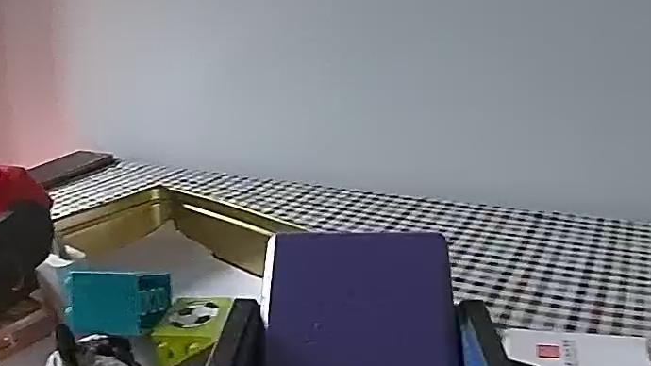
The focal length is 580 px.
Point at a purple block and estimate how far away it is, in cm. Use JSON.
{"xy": [359, 331], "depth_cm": 10.8}
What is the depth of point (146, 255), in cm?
38.7
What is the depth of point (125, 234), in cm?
39.1
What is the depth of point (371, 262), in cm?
11.7
